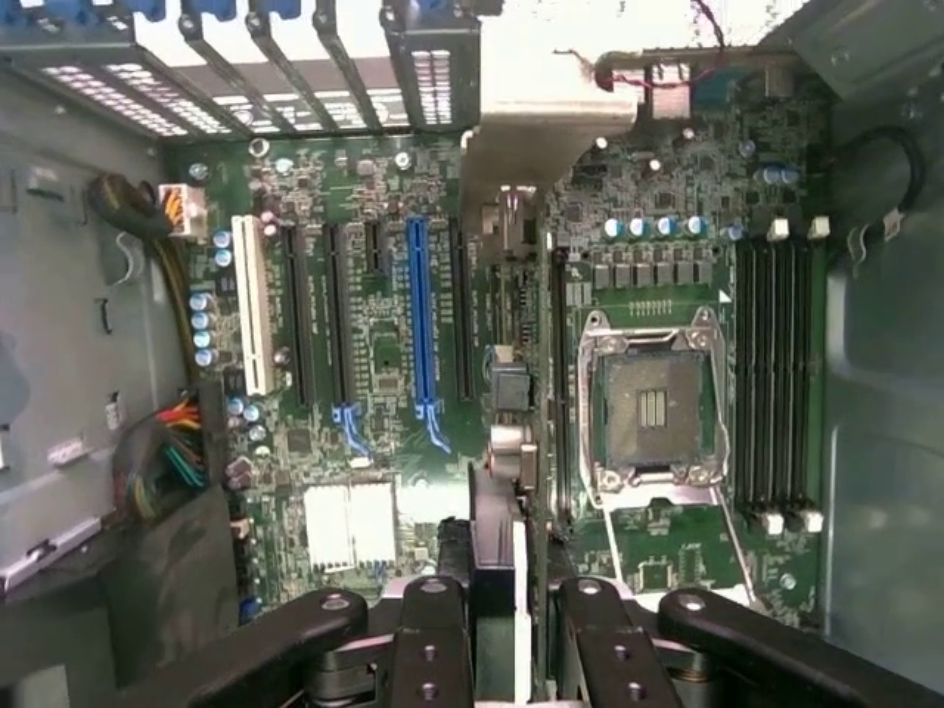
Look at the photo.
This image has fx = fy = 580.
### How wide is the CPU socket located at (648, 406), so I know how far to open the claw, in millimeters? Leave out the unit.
74

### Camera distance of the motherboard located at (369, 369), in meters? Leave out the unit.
0.293

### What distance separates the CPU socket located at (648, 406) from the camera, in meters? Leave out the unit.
0.299

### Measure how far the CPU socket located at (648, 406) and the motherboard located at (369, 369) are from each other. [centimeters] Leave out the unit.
14.4

